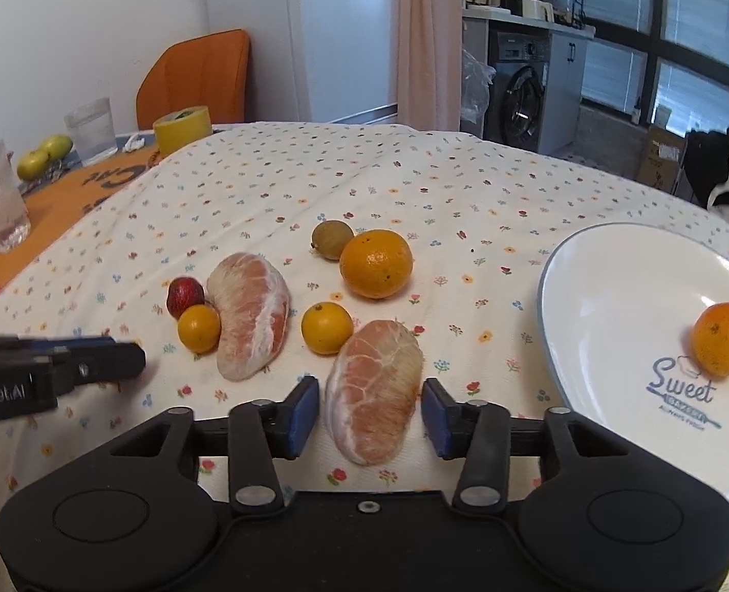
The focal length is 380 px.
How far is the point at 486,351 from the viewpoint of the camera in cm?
18.5

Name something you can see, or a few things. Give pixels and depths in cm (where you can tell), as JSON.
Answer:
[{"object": "orange", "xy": [724, 338]}, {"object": "larger pomelo segment", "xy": [253, 315], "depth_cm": 19.2}, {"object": "peeled pomelo segment", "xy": [373, 392], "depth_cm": 13.4}, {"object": "brown-green fruit", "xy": [330, 240], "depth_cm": 23.7}, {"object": "white plate", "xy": [545, 285], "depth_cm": 16.5}]

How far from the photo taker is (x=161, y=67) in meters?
0.951

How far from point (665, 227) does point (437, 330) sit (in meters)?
0.270

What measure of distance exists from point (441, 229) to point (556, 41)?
2031mm

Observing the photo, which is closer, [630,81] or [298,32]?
[298,32]

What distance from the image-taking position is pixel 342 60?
872 mm

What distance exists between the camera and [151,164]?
0.434 m

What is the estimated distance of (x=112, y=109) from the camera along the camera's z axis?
938 mm

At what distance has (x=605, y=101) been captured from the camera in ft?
6.484

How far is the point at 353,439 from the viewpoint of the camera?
0.433 feet

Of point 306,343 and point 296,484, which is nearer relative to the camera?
point 296,484

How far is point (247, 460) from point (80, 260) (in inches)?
12.22

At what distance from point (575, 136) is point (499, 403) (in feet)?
8.995

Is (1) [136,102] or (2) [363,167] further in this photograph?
(1) [136,102]

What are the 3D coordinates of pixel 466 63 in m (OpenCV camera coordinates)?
(0.364, -0.838, 1.155)

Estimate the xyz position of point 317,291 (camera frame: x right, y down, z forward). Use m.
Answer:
(-0.028, -0.003, 0.228)

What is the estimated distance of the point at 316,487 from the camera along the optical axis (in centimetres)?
14.1
